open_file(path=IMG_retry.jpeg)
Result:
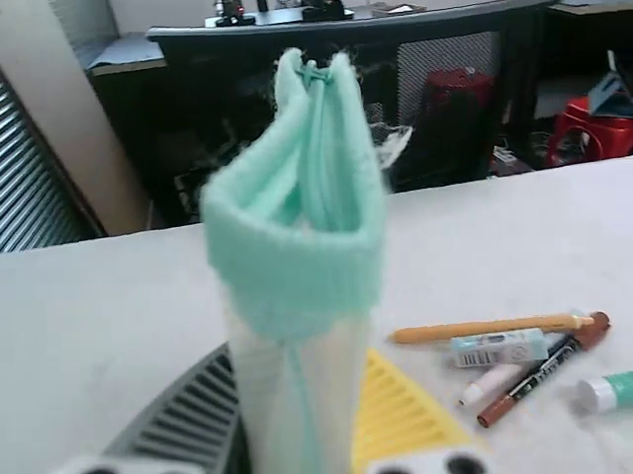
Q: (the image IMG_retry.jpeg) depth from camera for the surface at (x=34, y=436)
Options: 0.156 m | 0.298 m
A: 0.298 m
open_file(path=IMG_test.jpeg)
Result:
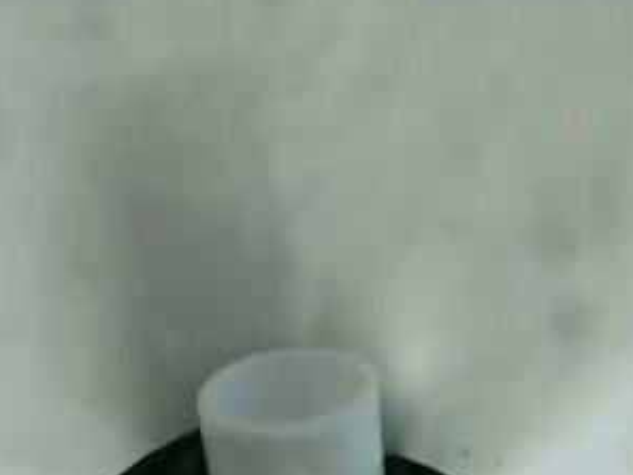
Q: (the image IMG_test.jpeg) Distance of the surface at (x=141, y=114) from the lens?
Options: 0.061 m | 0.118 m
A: 0.118 m
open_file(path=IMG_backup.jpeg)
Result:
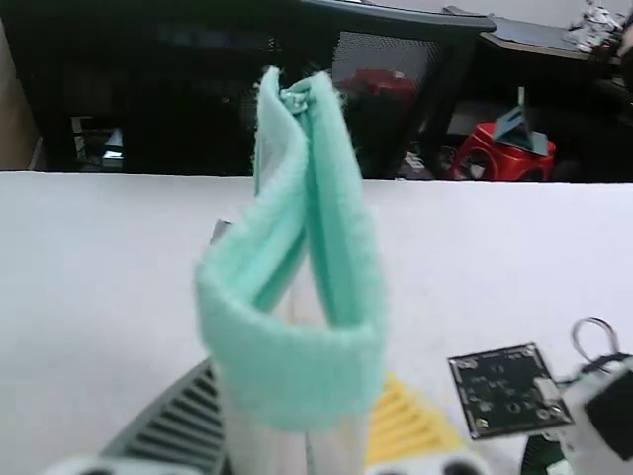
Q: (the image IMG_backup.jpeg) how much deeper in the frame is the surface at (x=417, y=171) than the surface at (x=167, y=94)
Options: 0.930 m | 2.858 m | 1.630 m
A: 1.630 m
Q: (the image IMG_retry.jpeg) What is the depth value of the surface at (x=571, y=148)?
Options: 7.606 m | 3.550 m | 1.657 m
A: 1.657 m
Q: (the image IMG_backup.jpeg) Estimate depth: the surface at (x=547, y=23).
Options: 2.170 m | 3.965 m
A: 2.170 m
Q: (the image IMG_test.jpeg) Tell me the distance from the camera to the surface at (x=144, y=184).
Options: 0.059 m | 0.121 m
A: 0.121 m
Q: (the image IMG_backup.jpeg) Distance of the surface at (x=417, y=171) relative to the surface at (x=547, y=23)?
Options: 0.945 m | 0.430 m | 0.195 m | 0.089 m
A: 0.945 m
